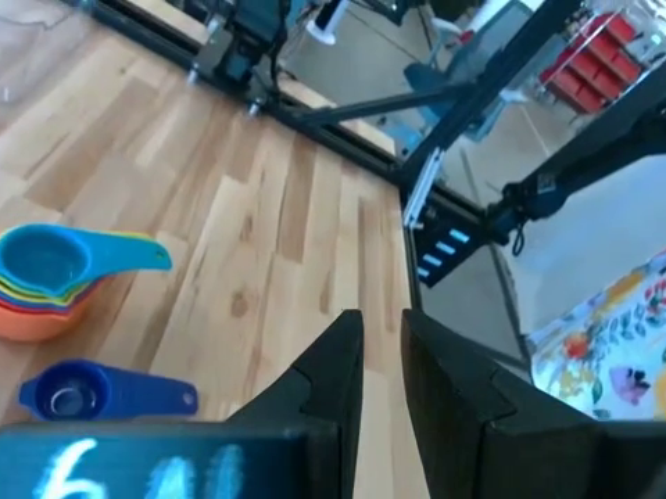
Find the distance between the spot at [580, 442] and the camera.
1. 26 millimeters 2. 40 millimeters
2

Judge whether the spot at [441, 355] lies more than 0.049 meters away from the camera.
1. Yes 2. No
1

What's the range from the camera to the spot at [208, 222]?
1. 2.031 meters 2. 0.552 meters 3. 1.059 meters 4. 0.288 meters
2

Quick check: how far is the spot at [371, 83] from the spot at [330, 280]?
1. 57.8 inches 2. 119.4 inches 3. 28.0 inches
2

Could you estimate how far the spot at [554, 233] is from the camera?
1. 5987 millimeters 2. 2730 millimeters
2

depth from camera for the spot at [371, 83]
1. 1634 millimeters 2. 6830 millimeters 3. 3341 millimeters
3

